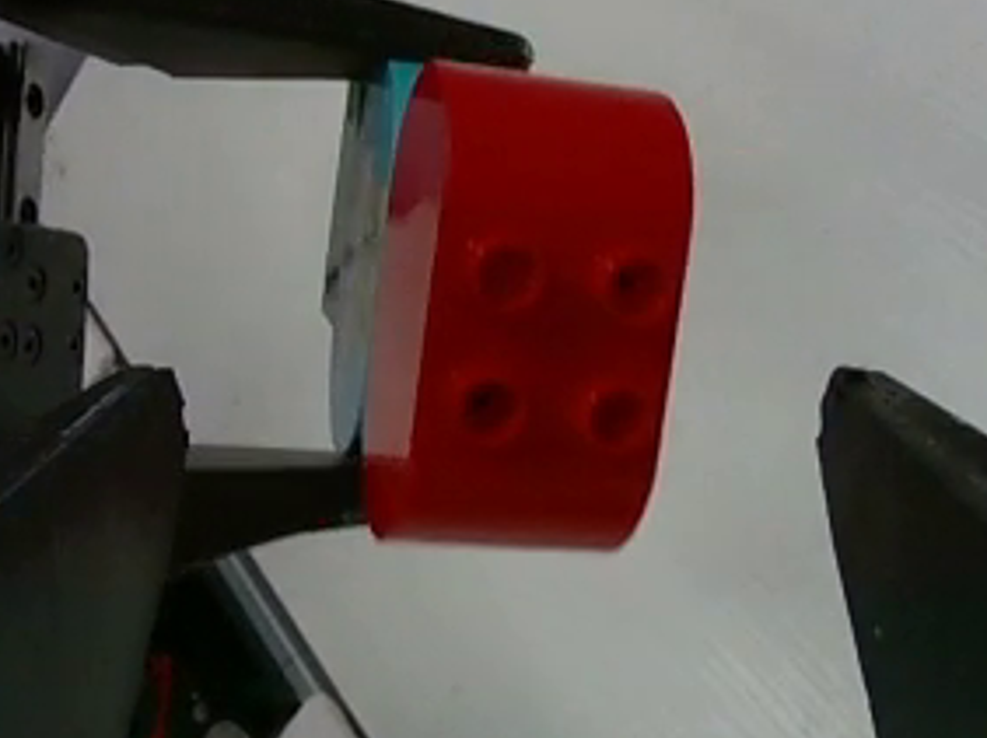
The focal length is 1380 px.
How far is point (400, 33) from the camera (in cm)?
21.3
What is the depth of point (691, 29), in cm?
46.6
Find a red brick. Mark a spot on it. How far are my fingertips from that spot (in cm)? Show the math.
Where the fingertips would meet: at (495, 397), depth ≈ 14.9 cm
Red brick: at (526, 295), depth ≈ 16.3 cm
Forward = object depth − fingertip depth = 16.3 − 14.9 = 1.4 cm
Right of the fingertips ≈ 0.4 cm
Down from the fingertips ≈ -1.0 cm
Total distance = √(forward² + right² + down²) = √(1.4² + 0.4² + (-1.0)²) = 1.8 cm
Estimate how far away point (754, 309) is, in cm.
42.6
